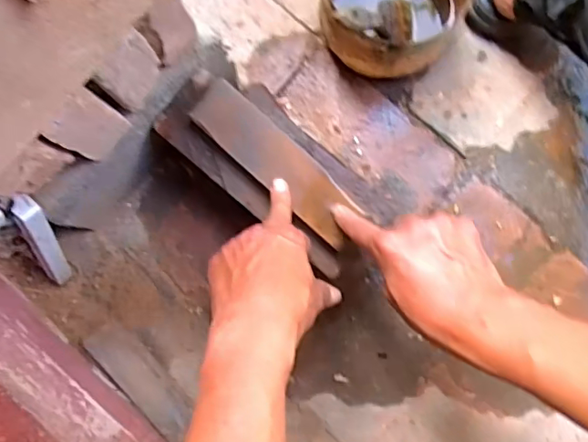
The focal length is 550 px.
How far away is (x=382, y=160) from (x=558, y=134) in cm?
21.1

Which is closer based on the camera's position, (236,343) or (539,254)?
(236,343)

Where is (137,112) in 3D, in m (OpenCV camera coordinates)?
(-0.152, -0.105, 0.541)

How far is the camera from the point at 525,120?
653 millimetres

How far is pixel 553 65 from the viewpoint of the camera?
2.150 ft

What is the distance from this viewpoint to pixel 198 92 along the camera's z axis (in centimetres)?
53.9

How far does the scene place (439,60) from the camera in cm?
66.1

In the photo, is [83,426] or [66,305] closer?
[83,426]

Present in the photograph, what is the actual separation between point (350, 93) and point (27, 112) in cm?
37.3

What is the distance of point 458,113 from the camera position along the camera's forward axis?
65.4 centimetres

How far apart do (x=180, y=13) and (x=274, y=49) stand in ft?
0.636

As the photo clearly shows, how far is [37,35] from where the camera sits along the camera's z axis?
351 mm

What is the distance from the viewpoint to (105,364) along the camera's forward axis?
0.635 m

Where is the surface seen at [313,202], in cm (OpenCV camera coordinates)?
(1.8, -1.8, 52.8)

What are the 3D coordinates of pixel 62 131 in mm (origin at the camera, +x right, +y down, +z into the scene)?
(-189, -73, 454)

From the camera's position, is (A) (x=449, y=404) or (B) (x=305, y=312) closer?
(B) (x=305, y=312)

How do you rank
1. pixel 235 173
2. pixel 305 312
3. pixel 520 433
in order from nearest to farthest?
pixel 305 312, pixel 235 173, pixel 520 433

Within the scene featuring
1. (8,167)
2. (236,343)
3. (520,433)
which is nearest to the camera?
(236,343)

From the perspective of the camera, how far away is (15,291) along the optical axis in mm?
635

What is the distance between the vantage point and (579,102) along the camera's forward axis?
65.0cm

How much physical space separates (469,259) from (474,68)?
1.093 feet

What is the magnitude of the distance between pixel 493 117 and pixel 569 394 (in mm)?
403

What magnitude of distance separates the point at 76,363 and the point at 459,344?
16.85 inches
